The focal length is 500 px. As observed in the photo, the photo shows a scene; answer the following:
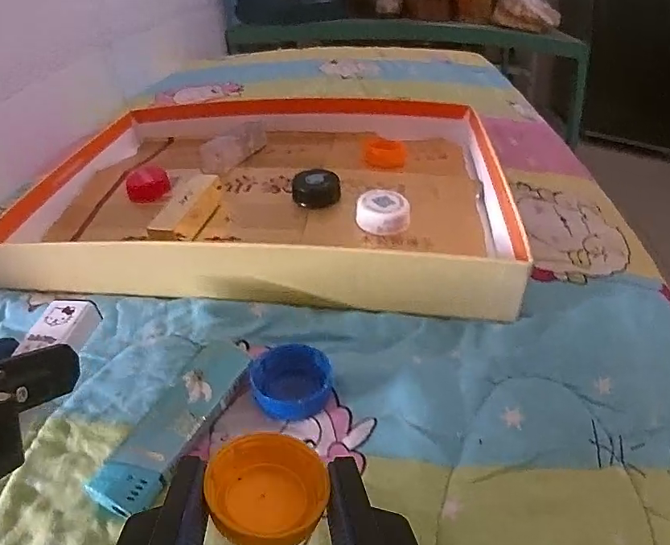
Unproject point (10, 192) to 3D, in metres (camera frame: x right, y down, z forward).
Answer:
(-0.300, -0.086, 0.393)

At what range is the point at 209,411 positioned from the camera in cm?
17.1

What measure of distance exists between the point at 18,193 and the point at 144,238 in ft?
0.616

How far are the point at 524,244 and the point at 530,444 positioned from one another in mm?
90

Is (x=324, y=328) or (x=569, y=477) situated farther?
(x=324, y=328)

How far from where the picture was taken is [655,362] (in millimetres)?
198

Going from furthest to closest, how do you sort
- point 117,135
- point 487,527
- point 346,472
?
1. point 117,135
2. point 487,527
3. point 346,472

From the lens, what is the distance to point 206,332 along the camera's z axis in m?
0.215

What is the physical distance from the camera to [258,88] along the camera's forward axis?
564 millimetres

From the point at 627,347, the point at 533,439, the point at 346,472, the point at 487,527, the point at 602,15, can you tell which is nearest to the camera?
the point at 346,472

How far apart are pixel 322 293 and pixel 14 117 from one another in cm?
38.1

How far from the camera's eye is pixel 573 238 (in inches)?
11.07

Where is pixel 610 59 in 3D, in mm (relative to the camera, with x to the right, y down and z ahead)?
(1133, -895, 1671)

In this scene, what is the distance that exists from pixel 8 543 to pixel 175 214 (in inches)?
7.50

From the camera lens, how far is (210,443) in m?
0.168

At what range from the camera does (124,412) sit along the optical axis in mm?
179

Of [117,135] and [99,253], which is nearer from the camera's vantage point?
[99,253]

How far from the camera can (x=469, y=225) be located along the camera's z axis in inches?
11.12

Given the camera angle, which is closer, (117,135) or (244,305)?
(244,305)

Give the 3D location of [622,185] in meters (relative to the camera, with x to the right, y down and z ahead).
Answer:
(1.057, -0.347, 1.586)

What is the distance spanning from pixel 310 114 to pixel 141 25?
1.370 ft

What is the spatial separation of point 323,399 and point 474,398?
0.195 ft

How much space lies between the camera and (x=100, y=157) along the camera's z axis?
368 mm
